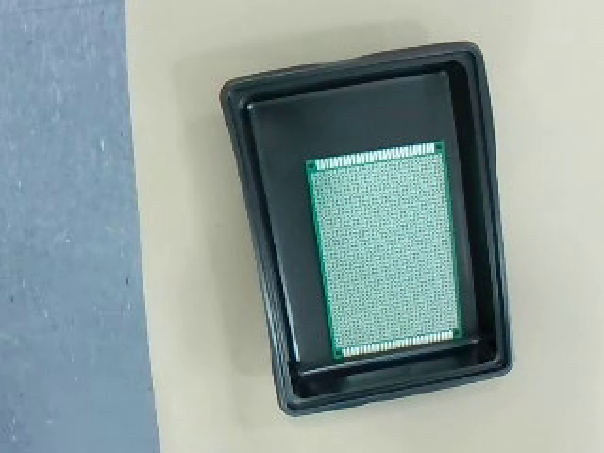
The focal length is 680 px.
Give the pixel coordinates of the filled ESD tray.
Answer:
(261,178)

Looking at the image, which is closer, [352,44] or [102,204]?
[352,44]

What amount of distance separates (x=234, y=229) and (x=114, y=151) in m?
0.928

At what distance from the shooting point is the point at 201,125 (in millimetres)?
373

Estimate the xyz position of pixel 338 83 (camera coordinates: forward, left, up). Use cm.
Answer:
(35.7, -2.0, 7.6)

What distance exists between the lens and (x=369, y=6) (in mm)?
366

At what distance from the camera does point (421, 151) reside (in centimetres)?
38.1

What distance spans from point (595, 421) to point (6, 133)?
1156 millimetres

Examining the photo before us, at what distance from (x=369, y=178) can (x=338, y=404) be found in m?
0.130

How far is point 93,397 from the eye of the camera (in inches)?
52.96

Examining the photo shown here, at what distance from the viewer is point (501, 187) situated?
0.391m

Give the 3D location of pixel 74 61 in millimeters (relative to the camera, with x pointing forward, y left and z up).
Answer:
(1207, 422, 317)

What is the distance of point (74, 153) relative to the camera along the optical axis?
4.075ft

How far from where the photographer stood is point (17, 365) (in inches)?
52.01

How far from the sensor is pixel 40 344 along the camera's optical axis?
1314 mm

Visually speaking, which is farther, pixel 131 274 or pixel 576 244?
pixel 131 274

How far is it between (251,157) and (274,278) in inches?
2.57

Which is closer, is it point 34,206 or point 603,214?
point 603,214
